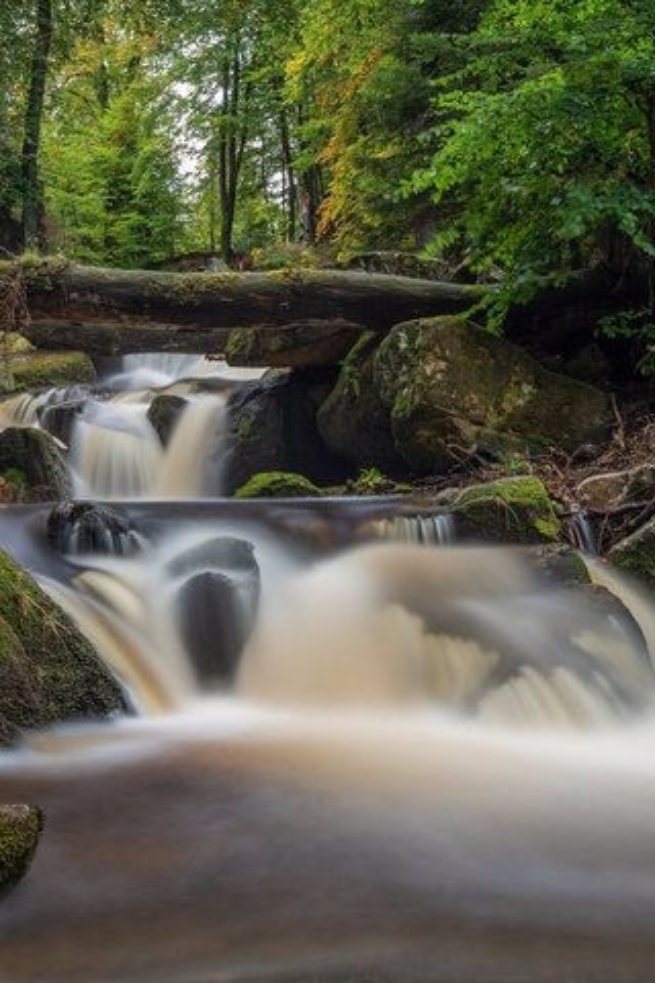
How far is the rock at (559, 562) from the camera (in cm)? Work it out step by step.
Opposite edges: (527, 554), (592, 582)
True span ≈ 42.5 cm
Span in the image = √((592 − 527)² + (582 − 554)²) = 71 px
Focal length ≈ 900 px
Depth = focal length × true span ÷ span in the image = 900 × 42.5 ÷ 71 = 538.7 cm
